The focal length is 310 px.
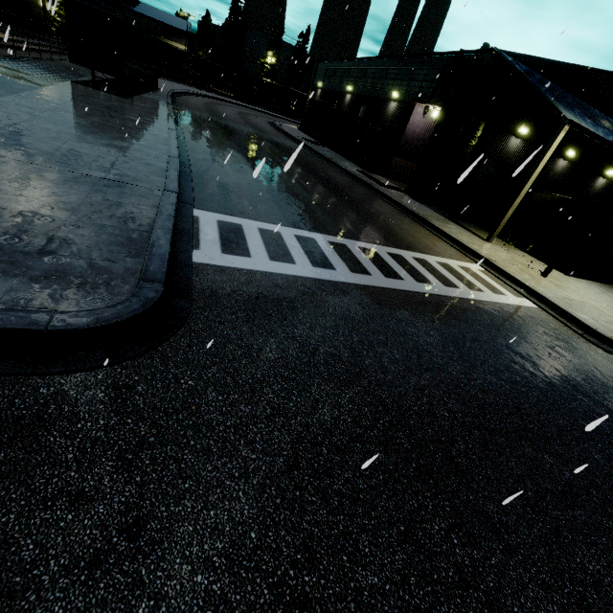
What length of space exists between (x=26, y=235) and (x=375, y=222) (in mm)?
11022

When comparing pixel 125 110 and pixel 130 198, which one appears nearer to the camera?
pixel 130 198

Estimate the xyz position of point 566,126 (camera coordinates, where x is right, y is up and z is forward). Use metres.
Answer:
(10.61, 7.32, 12.50)

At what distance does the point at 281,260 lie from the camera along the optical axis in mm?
6992

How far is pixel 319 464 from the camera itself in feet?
10.5

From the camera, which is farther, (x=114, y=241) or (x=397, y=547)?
(x=114, y=241)

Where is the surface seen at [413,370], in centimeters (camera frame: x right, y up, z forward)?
(176, -105, 506)

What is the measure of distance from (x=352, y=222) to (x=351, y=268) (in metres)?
4.37

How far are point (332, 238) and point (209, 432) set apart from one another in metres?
7.34

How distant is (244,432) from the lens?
3242 mm

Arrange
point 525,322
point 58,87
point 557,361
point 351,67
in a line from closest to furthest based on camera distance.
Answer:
point 557,361, point 525,322, point 58,87, point 351,67

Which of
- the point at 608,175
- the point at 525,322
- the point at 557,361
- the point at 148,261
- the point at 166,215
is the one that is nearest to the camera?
the point at 148,261

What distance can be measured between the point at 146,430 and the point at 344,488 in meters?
2.03

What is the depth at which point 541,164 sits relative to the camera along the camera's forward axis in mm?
13250

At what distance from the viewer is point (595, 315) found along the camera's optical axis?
10.2m

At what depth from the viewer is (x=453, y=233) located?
1447 cm

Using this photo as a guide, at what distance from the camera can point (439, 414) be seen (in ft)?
14.4

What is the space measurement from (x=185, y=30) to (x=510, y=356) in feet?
262

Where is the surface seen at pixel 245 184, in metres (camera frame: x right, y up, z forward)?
(-2.26, 4.55, 11.41)

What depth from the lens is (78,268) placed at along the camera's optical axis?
4188mm

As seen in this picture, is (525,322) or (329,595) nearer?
(329,595)

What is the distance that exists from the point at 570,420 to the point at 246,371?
553 cm

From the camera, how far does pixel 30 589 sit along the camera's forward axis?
1.93 metres
